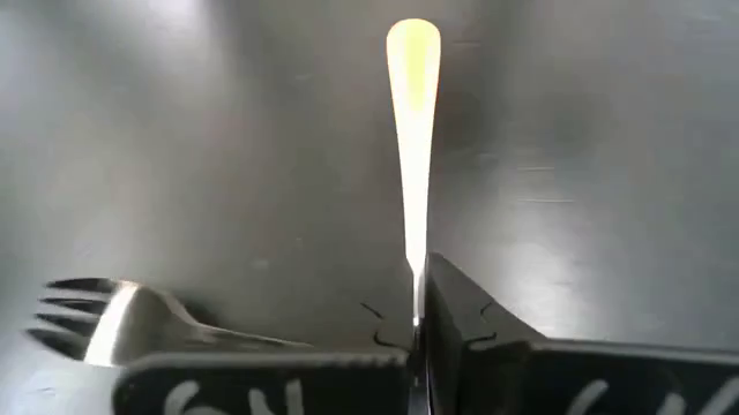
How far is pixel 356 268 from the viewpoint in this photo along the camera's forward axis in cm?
10.3

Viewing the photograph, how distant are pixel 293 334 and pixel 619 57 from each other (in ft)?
0.425

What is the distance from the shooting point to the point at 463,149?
0.367 ft

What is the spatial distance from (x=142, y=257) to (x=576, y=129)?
134 mm

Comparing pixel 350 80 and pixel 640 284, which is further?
pixel 350 80

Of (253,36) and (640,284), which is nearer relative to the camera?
(640,284)

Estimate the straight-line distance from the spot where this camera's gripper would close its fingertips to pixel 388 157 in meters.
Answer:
0.035

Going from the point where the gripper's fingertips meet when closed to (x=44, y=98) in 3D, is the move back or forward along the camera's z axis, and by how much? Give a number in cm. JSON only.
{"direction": "forward", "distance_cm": 2.3}

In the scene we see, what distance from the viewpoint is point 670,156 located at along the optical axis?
106 millimetres

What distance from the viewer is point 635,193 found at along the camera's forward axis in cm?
10.3

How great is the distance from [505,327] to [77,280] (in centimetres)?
11.9

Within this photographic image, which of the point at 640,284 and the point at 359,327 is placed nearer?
the point at 359,327

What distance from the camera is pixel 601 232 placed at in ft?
0.329

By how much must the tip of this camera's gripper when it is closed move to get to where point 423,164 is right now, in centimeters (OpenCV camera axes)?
(0.4, -3.2, 0.3)

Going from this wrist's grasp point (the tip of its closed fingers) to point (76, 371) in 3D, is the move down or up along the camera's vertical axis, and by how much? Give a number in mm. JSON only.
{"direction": "down", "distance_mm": 26}

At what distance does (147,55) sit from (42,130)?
0.142ft

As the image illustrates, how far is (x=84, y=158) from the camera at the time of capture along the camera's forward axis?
0.400 feet

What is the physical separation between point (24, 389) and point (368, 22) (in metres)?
0.149

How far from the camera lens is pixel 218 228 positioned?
0.363 ft

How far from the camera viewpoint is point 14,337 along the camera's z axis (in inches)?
4.11

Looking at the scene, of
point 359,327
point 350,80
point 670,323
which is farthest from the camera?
point 350,80

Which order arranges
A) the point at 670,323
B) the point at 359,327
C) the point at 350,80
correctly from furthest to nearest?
the point at 350,80, the point at 670,323, the point at 359,327

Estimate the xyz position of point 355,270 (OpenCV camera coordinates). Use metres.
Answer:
(-0.005, 0.017, 0.103)

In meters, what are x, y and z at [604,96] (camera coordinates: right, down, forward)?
(0.070, -0.034, 0.113)

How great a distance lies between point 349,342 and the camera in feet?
0.201

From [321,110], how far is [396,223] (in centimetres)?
4.5

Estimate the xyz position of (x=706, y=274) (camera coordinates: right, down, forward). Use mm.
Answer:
(85, 17, 95)
